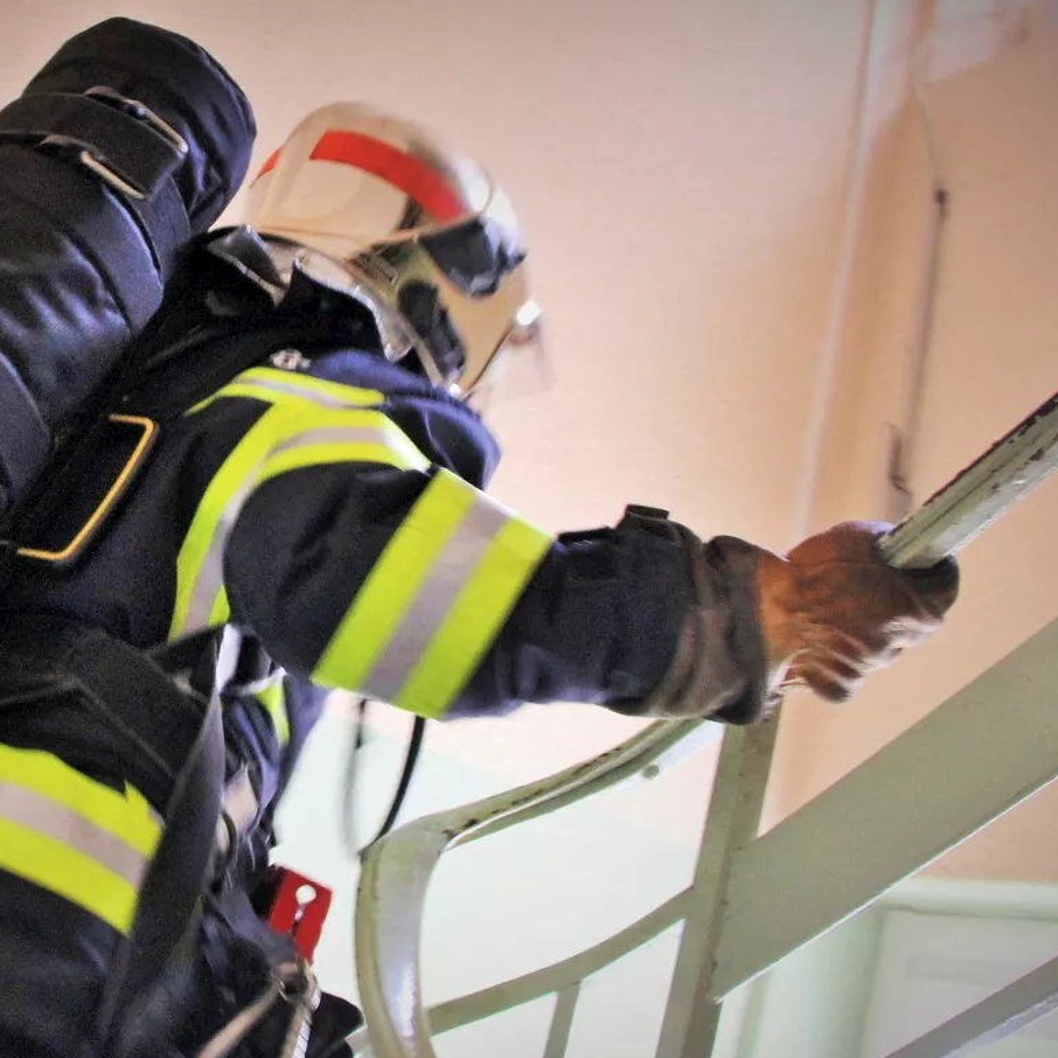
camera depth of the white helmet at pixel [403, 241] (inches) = 58.2
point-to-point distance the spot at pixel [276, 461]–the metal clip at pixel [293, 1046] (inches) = 17.1
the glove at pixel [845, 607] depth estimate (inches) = 41.8
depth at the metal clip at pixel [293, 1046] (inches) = 44.0
